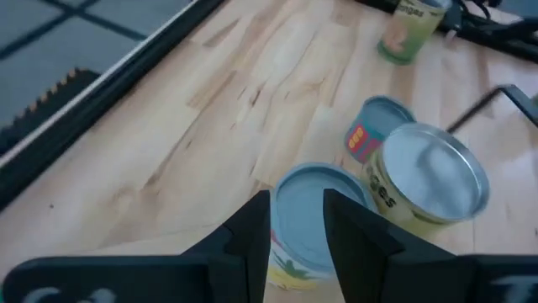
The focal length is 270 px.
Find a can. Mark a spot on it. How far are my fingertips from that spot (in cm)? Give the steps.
Where the fingertips would meet: at (296, 201), depth ≈ 11.0 cm
Can: at (383, 114), depth ≈ 31.8 cm
Ahead = object depth − fingertip depth = 31.8 − 11.0 = 20.8 cm
Right of the fingertips ≈ 12.1 cm
Down from the fingertips ≈ -6.6 cm
Total distance = √(ahead² + right² + down²) = √(20.8² + 12.1² + (-6.6)²) = 25.0 cm
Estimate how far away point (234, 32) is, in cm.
44.3
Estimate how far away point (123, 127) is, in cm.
31.4
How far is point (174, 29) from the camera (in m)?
0.408
